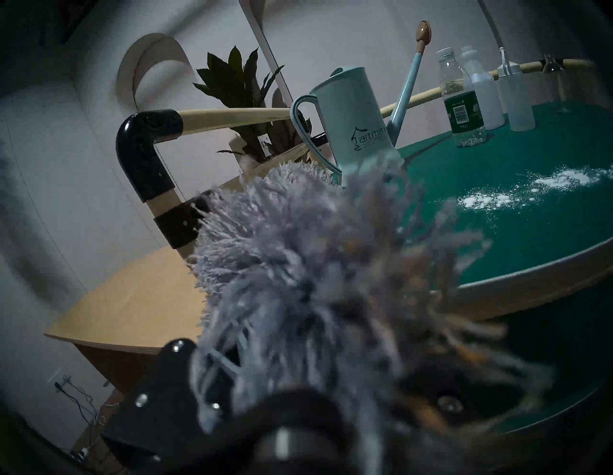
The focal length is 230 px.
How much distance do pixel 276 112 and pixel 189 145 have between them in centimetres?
169.7

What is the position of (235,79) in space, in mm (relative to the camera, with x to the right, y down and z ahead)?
(-349, -819, 1135)

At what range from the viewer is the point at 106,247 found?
170.7 cm

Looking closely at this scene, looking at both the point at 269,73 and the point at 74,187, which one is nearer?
the point at 269,73

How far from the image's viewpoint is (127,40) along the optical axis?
1357 mm

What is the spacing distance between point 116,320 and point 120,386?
3.411 ft

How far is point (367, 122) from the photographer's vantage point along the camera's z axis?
15.67 inches

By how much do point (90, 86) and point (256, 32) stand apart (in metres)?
1.595

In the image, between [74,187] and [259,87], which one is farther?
[74,187]

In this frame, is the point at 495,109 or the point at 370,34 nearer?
the point at 495,109

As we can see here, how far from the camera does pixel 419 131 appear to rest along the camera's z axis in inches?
56.53

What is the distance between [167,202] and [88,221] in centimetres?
210.7

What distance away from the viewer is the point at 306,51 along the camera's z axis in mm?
1384

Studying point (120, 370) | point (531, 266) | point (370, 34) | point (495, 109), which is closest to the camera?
point (531, 266)

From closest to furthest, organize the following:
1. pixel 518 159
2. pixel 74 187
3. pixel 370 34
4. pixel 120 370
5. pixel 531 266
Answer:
pixel 531 266
pixel 518 159
pixel 120 370
pixel 370 34
pixel 74 187

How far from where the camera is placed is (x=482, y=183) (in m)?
0.262

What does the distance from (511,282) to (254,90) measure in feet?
5.239

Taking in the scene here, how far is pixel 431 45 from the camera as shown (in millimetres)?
1067

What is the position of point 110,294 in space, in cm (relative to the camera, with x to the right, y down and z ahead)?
(-67.9, 20.8, 73.4)

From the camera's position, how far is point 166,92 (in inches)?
66.53

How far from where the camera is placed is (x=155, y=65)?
5.256ft

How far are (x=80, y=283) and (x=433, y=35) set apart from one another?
9.092ft

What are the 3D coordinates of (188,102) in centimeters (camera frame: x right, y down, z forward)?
(-88.5, -104.4, 169.0)
